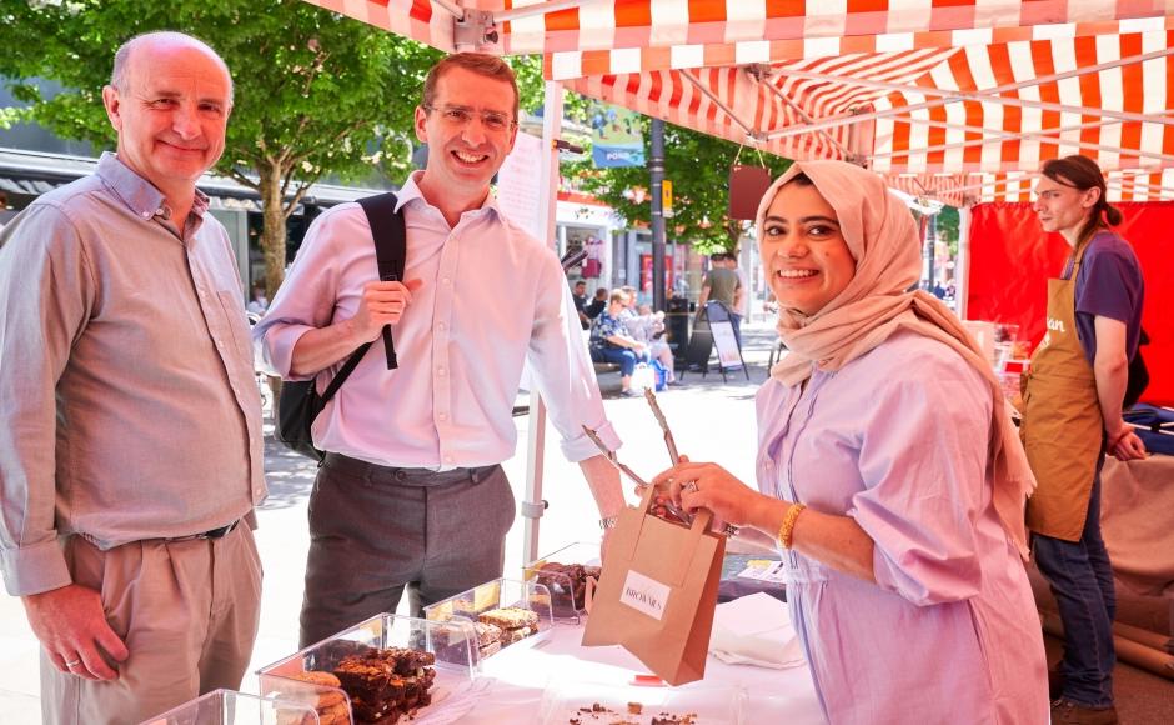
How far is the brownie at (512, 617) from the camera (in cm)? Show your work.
Edges: (478, 618), (538, 617)
True size ≈ 13.1 cm
Size in the image = sqrt((538 - 478)^2 + (618 - 617)^2) = 60 px
Focal length ≈ 960 px
Depth = focal length * true size / size in the image = 960 * 13.1 / 60 = 209.6 cm
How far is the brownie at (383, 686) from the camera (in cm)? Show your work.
Edges: (331, 672), (435, 672)
True size ≈ 18.2 cm
Size in the image = 435 - 331 = 104 px
Depth = focal length * true size / size in the image = 960 * 18.2 / 104 = 168.0 cm
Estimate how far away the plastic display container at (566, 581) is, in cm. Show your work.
Edges: (572, 541), (572, 622)
True size ≈ 18.7 cm
Size in the image = 622 - 541 = 81 px
Depth = focal length * true size / size in the image = 960 * 18.7 / 81 = 221.6 cm
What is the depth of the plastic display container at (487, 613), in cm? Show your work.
Edges: (425, 614), (553, 621)
True size ≈ 27.8 cm
Size in the image = sqrt((553 - 425)^2 + (621 - 614)^2) = 128 px
Depth = focal length * true size / size in the image = 960 * 27.8 / 128 = 208.5 cm
